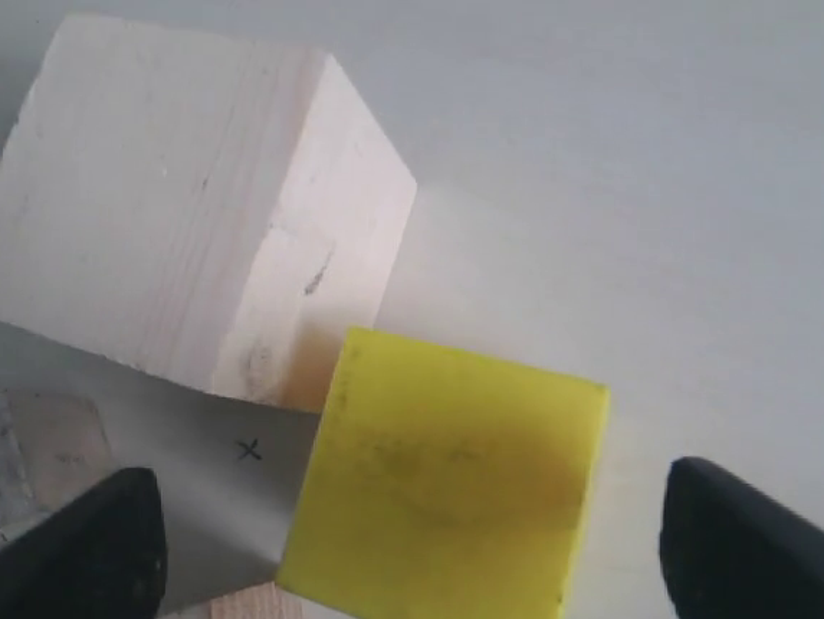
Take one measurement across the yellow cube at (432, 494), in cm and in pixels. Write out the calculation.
True size ≈ 5.8 cm
Opposite edges: (311, 461), (580, 536)
Size in pixels = √((580 - 311)² + (536 - 461)²) = 279 px
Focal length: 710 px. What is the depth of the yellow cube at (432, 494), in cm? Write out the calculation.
Distance = focal length · true size / size in pixels = 710 · 5.8 / 279 = 14.8 cm
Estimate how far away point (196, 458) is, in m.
0.232
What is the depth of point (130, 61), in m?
0.173
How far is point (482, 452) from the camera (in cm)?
14.7
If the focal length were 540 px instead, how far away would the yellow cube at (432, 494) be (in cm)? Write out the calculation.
Distance = focal length · true size / size in pixels = 540 · 5.8 / 279 = 11.2 cm
